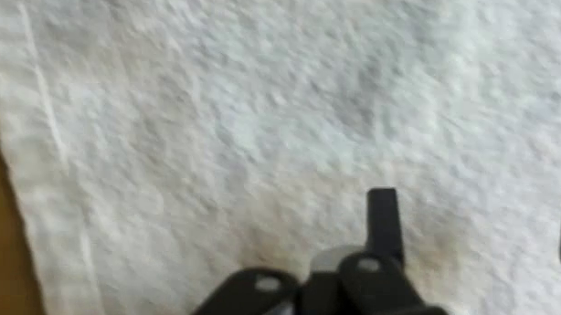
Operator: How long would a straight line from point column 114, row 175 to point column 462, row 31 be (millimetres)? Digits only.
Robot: 107
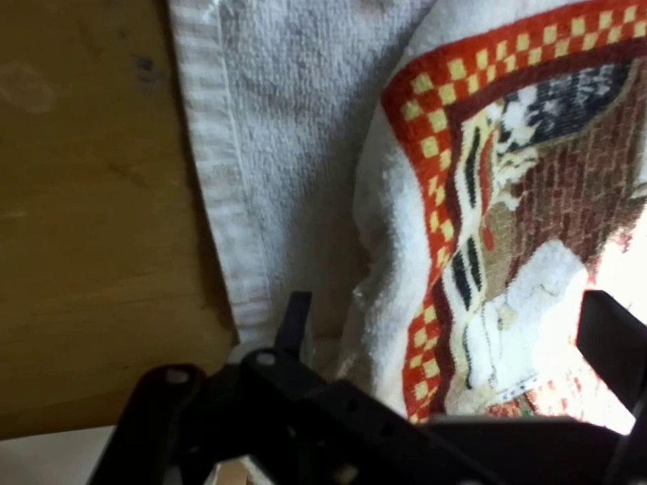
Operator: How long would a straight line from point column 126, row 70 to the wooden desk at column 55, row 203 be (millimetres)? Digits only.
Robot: 53
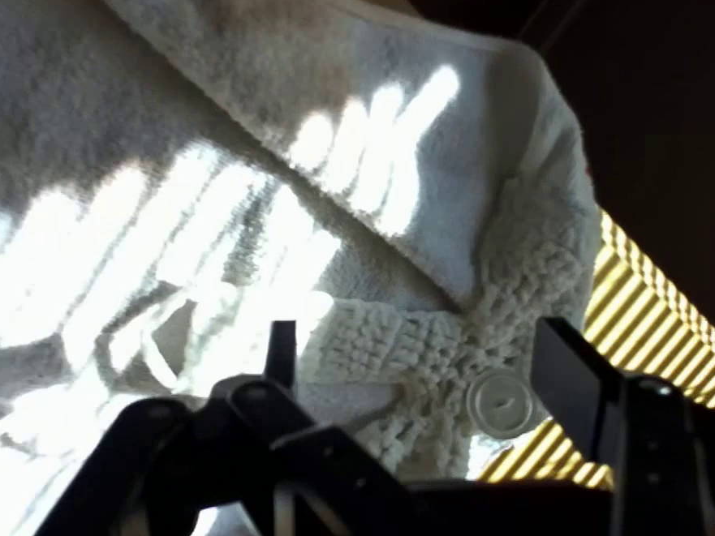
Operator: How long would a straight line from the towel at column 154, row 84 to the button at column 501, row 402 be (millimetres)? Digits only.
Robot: 200
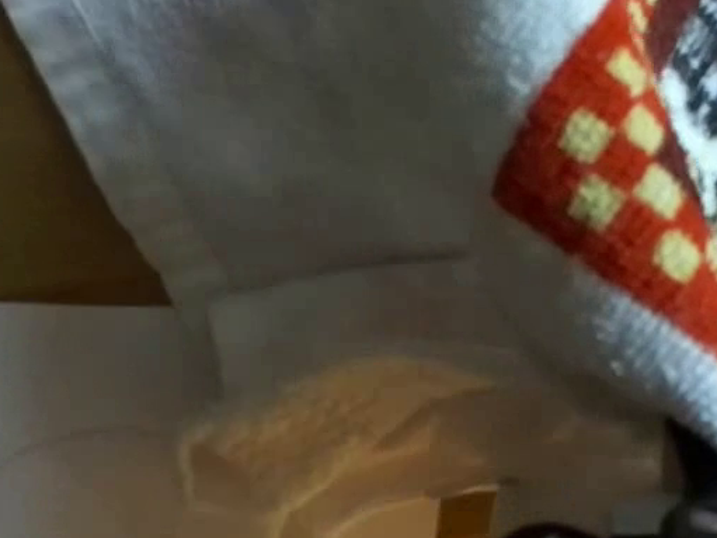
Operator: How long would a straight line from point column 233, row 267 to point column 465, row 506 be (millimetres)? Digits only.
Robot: 116
